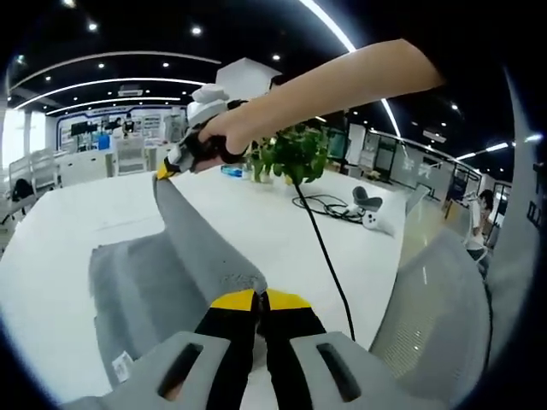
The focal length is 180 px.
What's the z-distance of the towel at (171,273) from the camera in centimetres?
27.8cm
Work out how far the point at (397,125) is from the camera's viewpoint. [centimetres]
429.7cm
Distance of the point at (290,141) from the lens in centimetres?
71.9cm
When you look at this picture and think about how far things are from the camera, which would you say is nearer, the point at (325,82) or the point at (396,162)?
the point at (325,82)
Of the point at (325,272) and the point at (388,244), which sits deeper in the scene?
the point at (388,244)
I'd like to know the distance between the towel at (171,273) and the point at (325,272). [centimetres]
30.5cm
